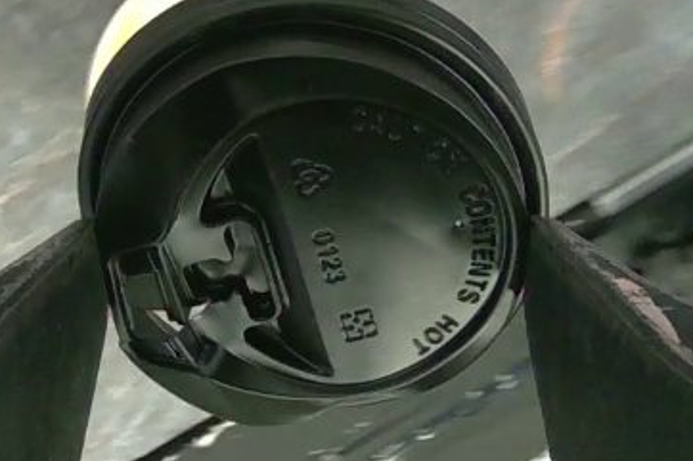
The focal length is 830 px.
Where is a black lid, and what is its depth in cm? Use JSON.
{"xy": [314, 165], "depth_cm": 13.6}
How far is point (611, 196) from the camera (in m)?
0.418
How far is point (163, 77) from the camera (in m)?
0.135
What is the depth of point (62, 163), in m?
0.331
